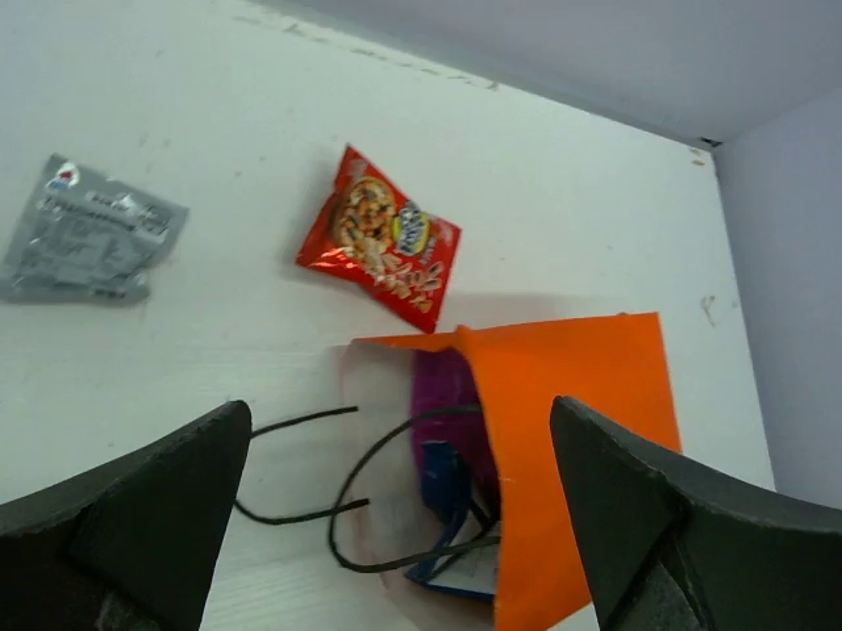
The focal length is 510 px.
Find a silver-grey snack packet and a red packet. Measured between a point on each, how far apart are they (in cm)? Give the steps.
Silver-grey snack packet: at (88, 237), depth ≈ 34.3 cm
Red packet: at (372, 239), depth ≈ 42.3 cm
Gap across the image ≈ 18.4 cm
Depth gap = 42.3 − 34.3 = 8.0 cm
Straight-line distance = √(gap across the image² + depth gap²) = √(18.4² + 8.0²) = 20.1 cm
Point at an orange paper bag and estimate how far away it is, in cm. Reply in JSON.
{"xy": [607, 362], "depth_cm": 38.5}
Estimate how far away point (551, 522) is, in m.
0.305
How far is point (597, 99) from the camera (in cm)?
68.8
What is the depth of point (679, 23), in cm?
56.8
